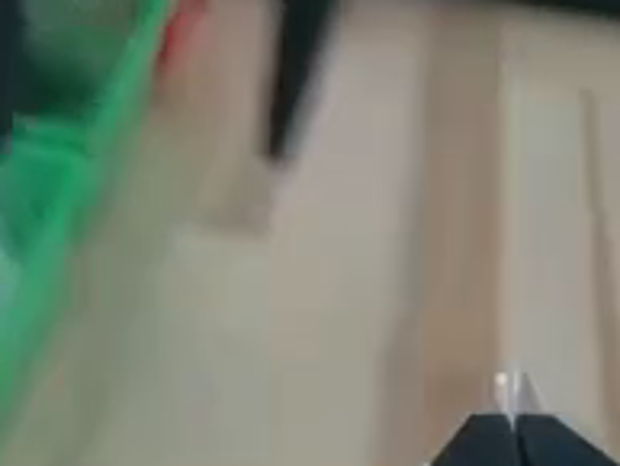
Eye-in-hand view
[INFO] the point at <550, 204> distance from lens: 42.7 centimeters
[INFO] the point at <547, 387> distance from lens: 35.0 centimeters
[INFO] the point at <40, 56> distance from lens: 44.3 centimeters
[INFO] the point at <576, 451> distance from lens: 9.2 centimeters
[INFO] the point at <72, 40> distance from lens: 44.0 centimeters
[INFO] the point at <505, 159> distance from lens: 44.8 centimeters
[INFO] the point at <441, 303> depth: 37.7 centimeters
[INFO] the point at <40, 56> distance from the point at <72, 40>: 1.5 centimeters
